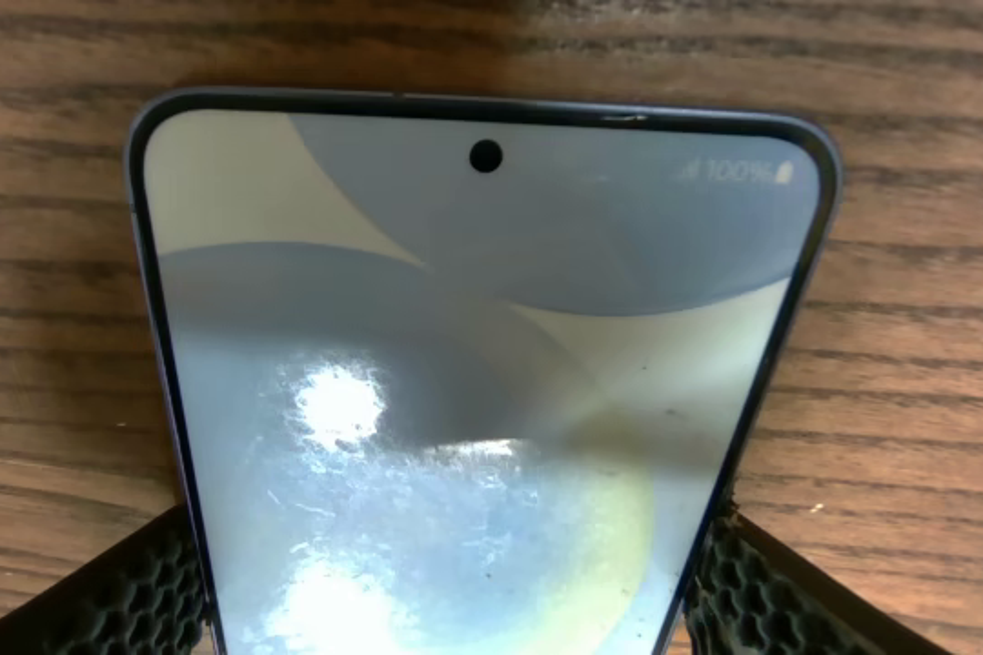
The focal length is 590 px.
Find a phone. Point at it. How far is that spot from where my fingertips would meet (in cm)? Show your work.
Where the fingertips would meet: at (416, 538), depth: about 9.5 cm
Phone: at (476, 284), depth: about 7.0 cm
Ahead = object depth - fingertip depth = 7.0 - 9.5 = -2.5 cm
Right of the fingertips: about 0.7 cm
Down from the fingertips: about -3.9 cm
Total distance = sqrt(ahead^2 + right^2 + down^2) = sqrt((-2.5)^2 + 0.7^2 + (-3.9)^2) = 4.7 cm
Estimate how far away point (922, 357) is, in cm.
8.1
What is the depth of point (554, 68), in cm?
6.4
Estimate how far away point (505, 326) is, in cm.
7.2
